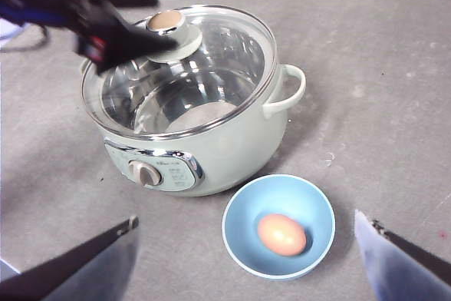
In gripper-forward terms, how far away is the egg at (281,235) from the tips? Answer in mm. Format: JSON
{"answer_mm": 207}
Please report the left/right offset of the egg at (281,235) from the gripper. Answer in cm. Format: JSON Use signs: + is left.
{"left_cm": -3.4}
